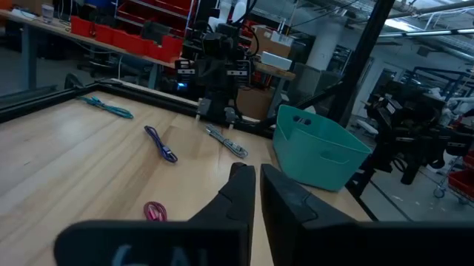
Relative to the end effector, the teal bin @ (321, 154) falls on the right.
To be level with the teal bin, the gripper must still advance 36.7 cm.
